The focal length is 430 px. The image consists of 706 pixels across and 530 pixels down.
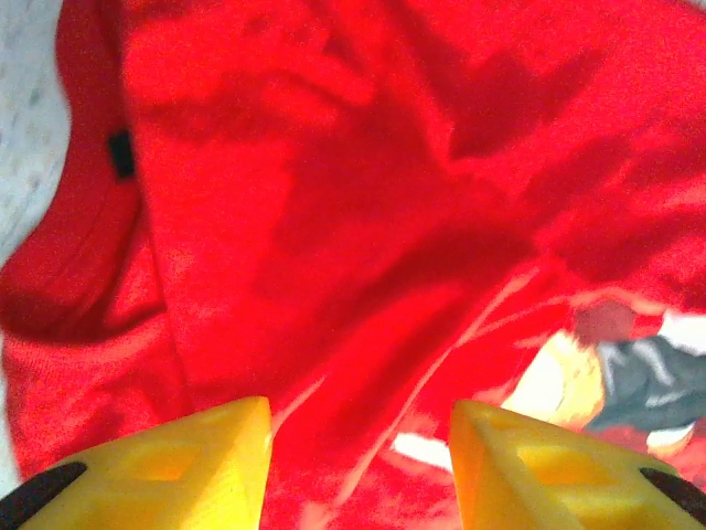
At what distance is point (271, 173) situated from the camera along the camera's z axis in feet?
0.523

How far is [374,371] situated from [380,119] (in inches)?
4.21

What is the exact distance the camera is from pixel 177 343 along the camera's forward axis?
166mm

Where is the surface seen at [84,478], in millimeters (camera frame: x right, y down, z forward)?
(-38, 30, 60)

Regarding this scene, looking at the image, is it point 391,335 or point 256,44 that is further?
point 391,335

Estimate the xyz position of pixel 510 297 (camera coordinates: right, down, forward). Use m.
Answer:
(0.074, 0.016, 0.201)

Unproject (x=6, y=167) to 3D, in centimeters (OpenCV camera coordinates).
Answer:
(-11.4, -3.2, 14.0)

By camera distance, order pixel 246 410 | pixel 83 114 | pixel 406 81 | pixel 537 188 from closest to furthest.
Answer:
pixel 246 410 < pixel 83 114 < pixel 406 81 < pixel 537 188

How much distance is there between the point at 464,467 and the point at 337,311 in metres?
0.106

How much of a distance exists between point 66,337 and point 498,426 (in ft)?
0.496

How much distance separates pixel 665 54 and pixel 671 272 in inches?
4.19

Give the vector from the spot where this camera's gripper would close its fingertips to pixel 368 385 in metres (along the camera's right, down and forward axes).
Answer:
(0.006, 0.020, 0.100)

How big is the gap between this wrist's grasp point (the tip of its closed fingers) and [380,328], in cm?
9.6

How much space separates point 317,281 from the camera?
17.5 cm

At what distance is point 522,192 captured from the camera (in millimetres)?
188

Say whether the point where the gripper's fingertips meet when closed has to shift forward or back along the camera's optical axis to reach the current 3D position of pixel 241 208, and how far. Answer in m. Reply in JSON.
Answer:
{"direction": "forward", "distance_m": 0.067}

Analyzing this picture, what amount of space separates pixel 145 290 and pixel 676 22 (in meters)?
0.245

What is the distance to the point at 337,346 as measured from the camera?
18.5 cm

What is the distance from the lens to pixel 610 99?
18.5 centimetres

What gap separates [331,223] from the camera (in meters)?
0.171

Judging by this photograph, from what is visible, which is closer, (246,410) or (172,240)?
(246,410)

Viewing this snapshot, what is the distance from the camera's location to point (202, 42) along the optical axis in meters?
0.143

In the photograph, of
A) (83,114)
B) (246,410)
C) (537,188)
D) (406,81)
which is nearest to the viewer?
(246,410)

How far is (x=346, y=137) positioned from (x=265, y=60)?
0.039 metres

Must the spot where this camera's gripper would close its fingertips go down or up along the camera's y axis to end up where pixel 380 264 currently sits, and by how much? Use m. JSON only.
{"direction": "up", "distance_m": 0.034}

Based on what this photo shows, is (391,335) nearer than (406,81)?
No

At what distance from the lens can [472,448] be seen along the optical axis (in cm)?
7.6
